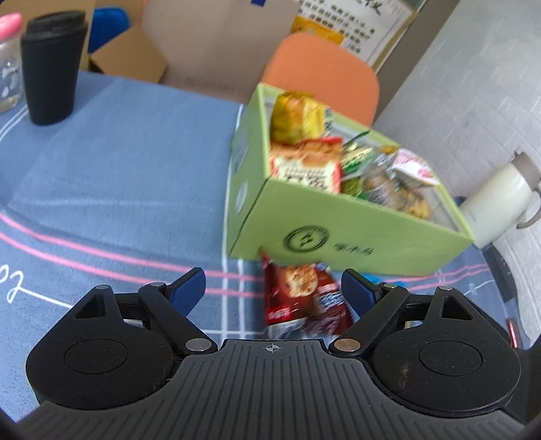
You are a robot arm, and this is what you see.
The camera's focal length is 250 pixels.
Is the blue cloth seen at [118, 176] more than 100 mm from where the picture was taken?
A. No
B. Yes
B
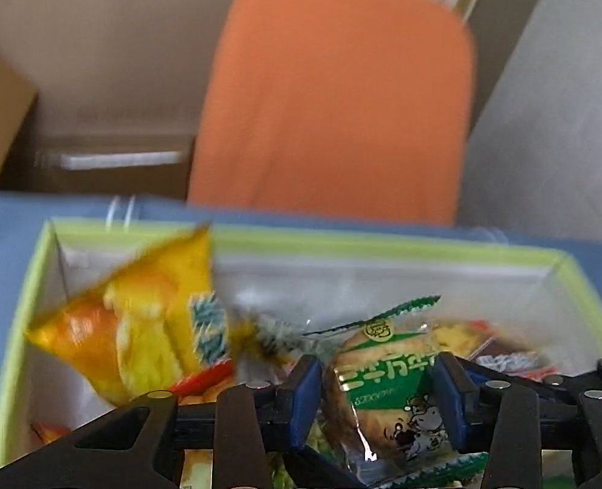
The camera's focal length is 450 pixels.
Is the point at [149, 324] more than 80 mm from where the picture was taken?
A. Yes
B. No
A
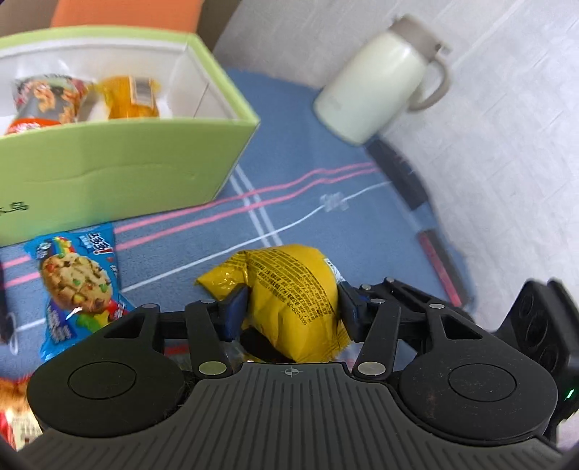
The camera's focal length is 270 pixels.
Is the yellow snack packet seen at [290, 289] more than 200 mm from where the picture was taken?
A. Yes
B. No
B
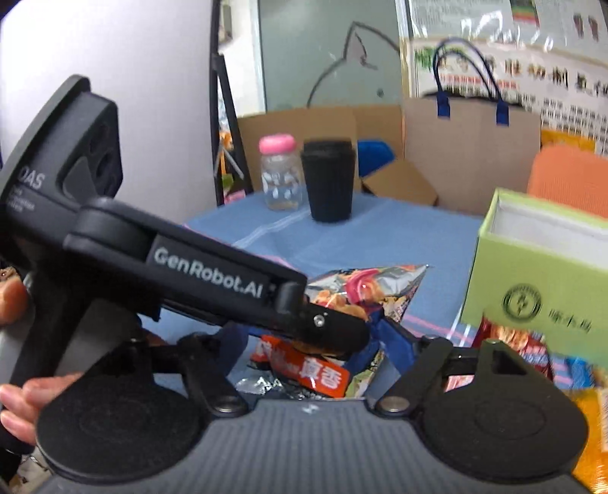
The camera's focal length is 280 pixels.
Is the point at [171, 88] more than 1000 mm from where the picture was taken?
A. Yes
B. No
B
